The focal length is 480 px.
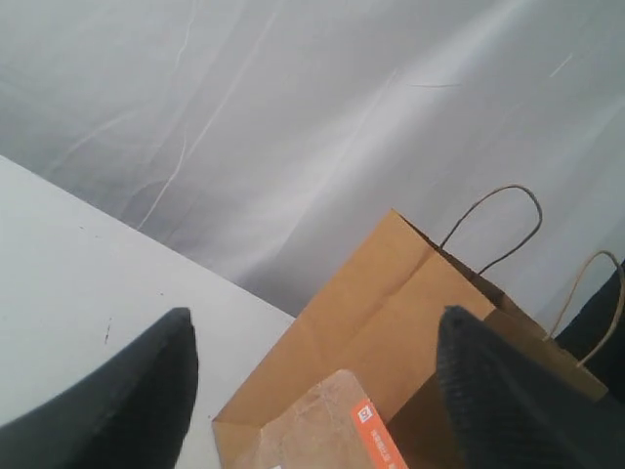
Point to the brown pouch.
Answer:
[322, 430]

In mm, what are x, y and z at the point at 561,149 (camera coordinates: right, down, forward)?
(456, -116, 886)

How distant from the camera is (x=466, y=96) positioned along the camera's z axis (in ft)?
2.699

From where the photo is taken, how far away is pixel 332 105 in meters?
0.787

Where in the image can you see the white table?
(69,265)

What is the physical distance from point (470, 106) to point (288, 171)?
1.089ft

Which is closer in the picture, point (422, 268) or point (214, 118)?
point (422, 268)

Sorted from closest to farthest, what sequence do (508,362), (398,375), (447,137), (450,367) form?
(508,362)
(450,367)
(398,375)
(447,137)

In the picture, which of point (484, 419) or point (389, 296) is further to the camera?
point (389, 296)

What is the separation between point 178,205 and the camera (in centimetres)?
80.6

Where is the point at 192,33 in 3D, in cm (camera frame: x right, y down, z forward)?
(-17.3, -26.2, 70.8)

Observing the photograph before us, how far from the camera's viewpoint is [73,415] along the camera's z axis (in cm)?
7.3

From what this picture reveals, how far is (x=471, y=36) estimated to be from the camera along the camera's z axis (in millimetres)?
787

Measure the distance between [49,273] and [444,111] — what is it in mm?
640

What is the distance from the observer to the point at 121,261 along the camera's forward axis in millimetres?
616

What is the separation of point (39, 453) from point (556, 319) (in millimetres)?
1147

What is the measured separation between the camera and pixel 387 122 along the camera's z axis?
2.669ft

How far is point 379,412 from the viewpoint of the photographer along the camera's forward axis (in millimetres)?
347

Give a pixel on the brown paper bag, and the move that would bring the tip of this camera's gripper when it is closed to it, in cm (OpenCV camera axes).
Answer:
[391, 304], offset (5.9, 3.8, 24.7)

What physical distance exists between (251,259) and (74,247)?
338mm
